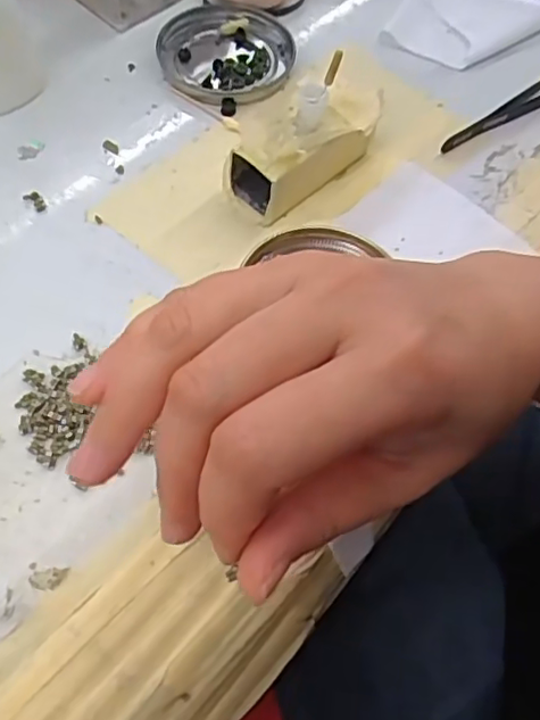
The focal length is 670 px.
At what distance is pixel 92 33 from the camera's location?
0.405m

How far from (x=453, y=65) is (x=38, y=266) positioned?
27.7 centimetres

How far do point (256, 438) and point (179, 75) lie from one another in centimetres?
31.1

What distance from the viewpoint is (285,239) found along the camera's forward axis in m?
0.329

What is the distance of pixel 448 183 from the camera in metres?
0.370

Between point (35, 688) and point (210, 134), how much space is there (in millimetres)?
286

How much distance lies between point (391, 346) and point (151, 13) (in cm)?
35.1

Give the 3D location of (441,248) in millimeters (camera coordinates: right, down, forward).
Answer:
(85, -55, 345)

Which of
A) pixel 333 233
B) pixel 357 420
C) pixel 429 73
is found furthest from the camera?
pixel 429 73

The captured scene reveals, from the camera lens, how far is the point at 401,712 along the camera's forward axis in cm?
33.4

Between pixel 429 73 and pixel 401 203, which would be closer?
pixel 401 203

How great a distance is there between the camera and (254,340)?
0.505ft

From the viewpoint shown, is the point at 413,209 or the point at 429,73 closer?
the point at 413,209

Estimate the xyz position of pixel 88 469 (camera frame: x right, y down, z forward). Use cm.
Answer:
(-4.7, 2.8, 16.6)

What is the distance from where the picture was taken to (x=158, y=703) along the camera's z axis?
0.224 meters

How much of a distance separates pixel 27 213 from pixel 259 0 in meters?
0.201

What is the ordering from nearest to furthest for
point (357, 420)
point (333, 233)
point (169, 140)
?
point (357, 420) < point (333, 233) < point (169, 140)

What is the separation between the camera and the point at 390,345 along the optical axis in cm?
15.0

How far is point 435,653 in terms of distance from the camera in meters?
0.342

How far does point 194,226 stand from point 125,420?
20.0cm

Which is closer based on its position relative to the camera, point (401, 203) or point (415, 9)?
point (401, 203)

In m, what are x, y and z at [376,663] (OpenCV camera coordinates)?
(0.053, 0.153, 0.336)

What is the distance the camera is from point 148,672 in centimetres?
22.6
